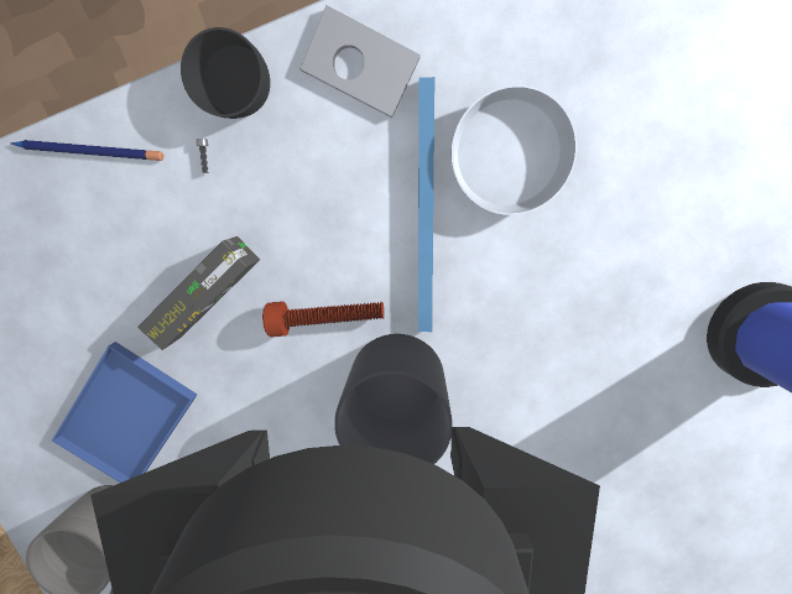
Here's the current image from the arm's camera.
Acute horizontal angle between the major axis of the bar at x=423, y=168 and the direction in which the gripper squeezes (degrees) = 90 degrees
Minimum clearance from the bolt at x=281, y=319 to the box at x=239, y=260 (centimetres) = 3.2 cm
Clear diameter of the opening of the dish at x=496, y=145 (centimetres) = 9.4 cm
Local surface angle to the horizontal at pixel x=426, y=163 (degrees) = 0 degrees
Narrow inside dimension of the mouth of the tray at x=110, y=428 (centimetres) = 8.6 cm
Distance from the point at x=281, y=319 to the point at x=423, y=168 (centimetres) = 17.4 cm
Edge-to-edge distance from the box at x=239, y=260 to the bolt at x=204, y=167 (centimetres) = 5.7 cm
